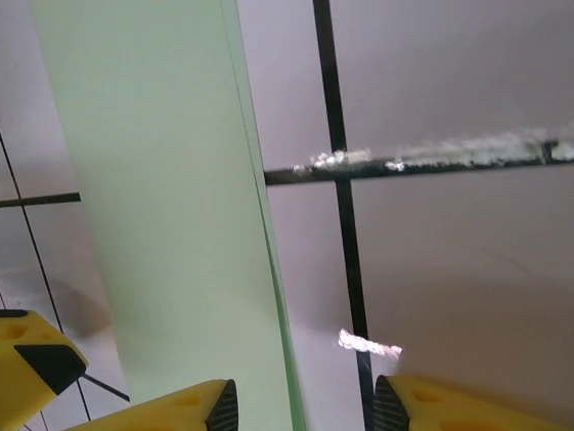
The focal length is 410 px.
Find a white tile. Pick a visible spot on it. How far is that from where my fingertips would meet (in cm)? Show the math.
Where the fingertips would meet: pixel (306, 399), depth ≈ 9.3 cm
White tile: pixel (62, 234), depth ≈ 19.1 cm
Ahead = object depth - fingertip depth = 19.1 - 9.3 = 9.8 cm
Right of the fingertips ≈ -11.4 cm
Down from the fingertips ≈ -4.2 cm
Total distance = √(ahead² + right² + down²) = √(9.8² + (-11.4)² + (-4.2)²) = 15.6 cm
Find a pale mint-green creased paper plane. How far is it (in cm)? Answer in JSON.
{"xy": [148, 76], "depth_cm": 11.9}
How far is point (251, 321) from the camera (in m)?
0.123
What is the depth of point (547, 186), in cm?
6.6
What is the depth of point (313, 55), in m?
0.084
